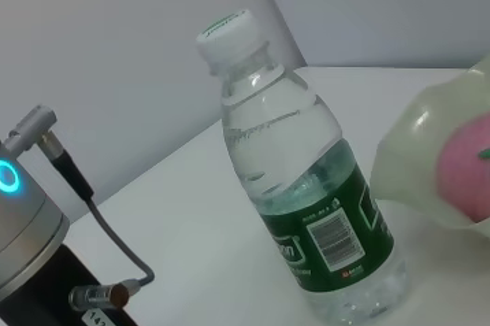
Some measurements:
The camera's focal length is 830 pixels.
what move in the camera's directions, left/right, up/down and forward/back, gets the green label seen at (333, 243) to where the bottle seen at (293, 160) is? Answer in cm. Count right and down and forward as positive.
-2.2, -4.1, -1.6
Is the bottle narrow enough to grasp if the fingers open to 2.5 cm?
No
